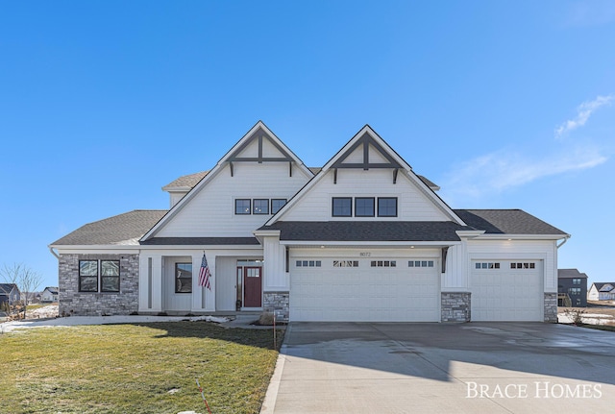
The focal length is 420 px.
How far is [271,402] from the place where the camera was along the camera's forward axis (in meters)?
6.14

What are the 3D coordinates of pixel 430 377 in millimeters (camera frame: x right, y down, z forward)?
(2246, 3111, 7570)

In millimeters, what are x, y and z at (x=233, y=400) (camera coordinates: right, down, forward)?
(-1084, 2847, 6137)

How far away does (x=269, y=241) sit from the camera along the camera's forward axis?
1670 cm

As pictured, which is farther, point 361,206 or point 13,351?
point 361,206

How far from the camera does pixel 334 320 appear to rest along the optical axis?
16.6m

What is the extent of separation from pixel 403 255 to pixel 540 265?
636cm

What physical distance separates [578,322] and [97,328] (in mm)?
18465

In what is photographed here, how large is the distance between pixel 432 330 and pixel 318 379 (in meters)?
7.82

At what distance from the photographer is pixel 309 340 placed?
11.9 metres

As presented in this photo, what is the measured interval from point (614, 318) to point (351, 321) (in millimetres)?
16209

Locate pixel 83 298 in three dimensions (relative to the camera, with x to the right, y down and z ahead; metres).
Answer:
(-10.49, 4.27, 19.47)

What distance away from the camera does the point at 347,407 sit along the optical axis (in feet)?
19.8

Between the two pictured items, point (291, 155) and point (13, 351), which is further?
point (291, 155)

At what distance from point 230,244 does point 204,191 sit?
116 inches

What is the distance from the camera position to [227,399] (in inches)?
243

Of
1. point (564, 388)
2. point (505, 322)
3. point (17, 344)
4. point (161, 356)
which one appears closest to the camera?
point (564, 388)

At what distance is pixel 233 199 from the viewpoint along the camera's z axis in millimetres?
20094

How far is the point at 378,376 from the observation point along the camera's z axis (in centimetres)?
773

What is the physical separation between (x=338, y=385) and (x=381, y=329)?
741cm

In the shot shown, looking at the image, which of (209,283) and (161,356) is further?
(209,283)

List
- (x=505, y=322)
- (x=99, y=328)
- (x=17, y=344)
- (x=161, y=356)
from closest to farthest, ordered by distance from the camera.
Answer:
1. (x=161, y=356)
2. (x=17, y=344)
3. (x=99, y=328)
4. (x=505, y=322)

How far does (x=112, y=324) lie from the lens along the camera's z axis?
1574 cm
